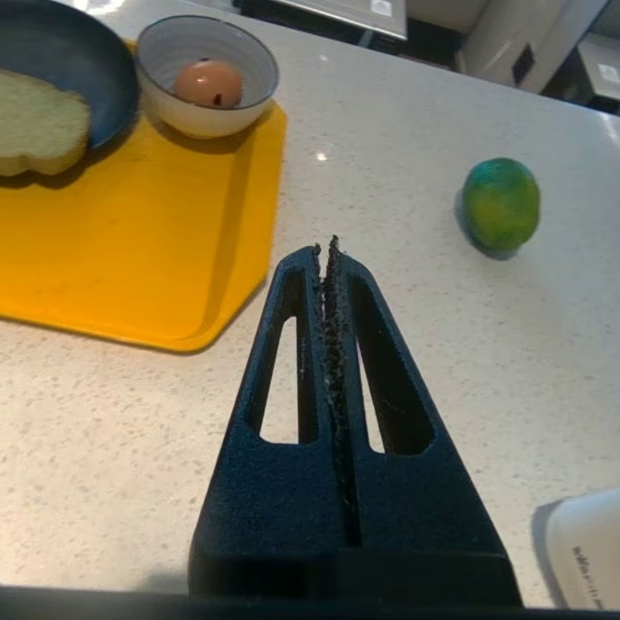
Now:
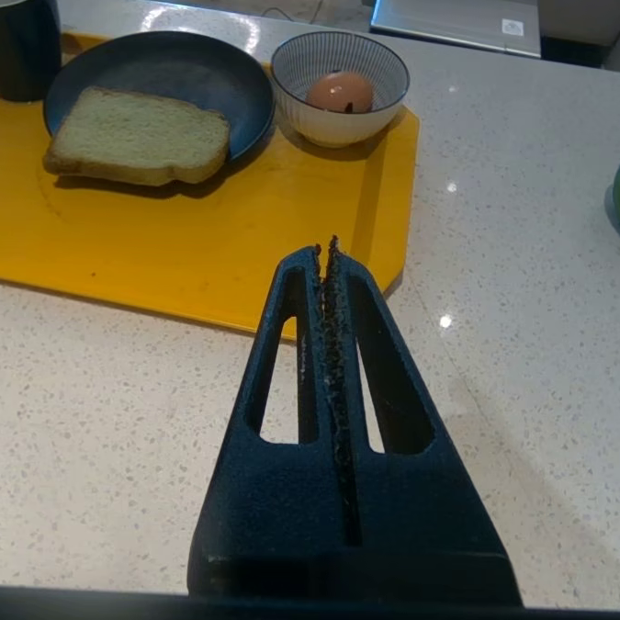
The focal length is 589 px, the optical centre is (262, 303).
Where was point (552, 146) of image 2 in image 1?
[411, 148]
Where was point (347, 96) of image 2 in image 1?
[216, 87]
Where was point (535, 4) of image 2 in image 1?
out of view
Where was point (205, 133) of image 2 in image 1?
[63, 119]
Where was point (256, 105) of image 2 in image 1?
[120, 88]
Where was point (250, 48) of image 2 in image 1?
[112, 20]
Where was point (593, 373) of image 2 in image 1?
[438, 372]
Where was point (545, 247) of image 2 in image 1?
[400, 249]
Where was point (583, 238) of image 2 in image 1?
[435, 241]
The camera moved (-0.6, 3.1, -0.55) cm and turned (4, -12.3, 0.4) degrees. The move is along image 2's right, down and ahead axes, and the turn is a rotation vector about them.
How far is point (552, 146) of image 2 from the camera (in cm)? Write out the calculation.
Match in image 1: (411, 148)
Lens distortion: small
Without the rotation = (411, 148) rotated by (-4, 12.3, -0.4) degrees = (551, 179)
Shift in y = 179 − 146 = 33 px
Pixels from centre = 179 − 303 = -124 px
Depth = (focal length × move down − pixels from centre × move ahead) / shift = (589 × 3.1 − (-124) × (-0.55)) / 33 = (1825.9 − 68.2) / 33 = 1757.7 / 33 = 53.3 cm
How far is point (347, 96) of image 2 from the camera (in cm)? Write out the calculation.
Match in image 1: (216, 87)
Lens distortion: small
Without the rotation = (216, 87) rotated by (-4, 12.3, -0.4) degrees = (341, 131)
Shift in y = 131 − 96 = 35 px
Pixels from centre = 131 − 303 = -172 px
Depth = (focal length × move down − pixels from centre × move ahead) / shift = (589 × 3.1 − (-172) × (-0.55)) / 35 = (1825.9 − 94.6) / 35 = 1731.3 / 35 = 49.5 cm
